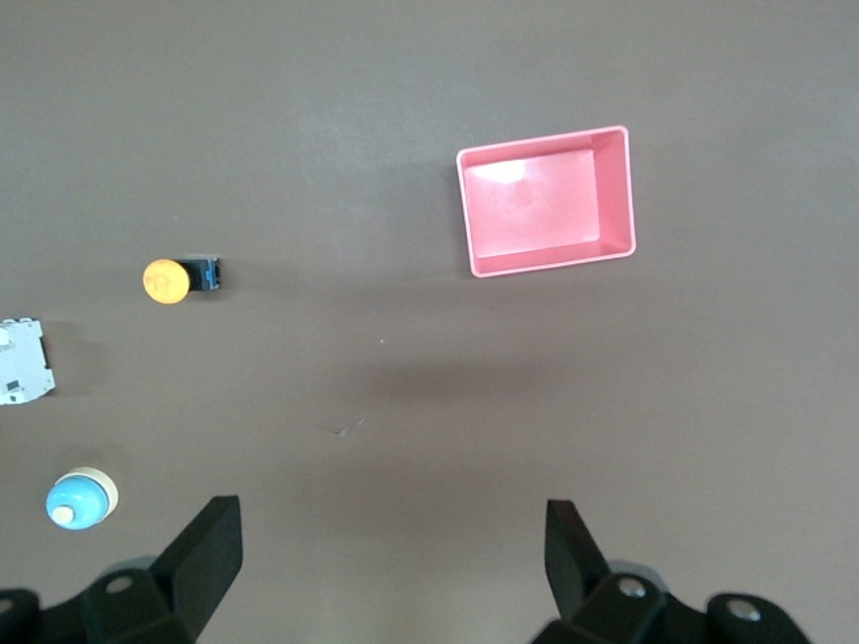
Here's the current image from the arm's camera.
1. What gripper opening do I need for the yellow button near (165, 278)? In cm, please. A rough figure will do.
4 cm.
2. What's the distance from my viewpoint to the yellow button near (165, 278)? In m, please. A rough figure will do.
0.44 m.
